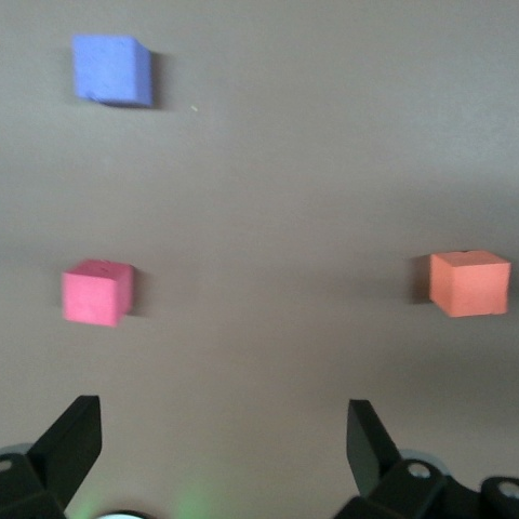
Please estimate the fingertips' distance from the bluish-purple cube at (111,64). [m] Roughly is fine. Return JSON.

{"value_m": 0.38}

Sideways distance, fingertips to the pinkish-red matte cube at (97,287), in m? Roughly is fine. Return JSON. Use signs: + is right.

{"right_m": -0.17}

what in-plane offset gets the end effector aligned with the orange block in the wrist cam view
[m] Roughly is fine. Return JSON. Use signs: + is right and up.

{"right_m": 0.25, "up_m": 0.02}

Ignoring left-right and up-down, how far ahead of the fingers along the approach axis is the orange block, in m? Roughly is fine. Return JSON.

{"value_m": 0.30}

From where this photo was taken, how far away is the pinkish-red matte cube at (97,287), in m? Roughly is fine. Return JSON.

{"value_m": 0.48}

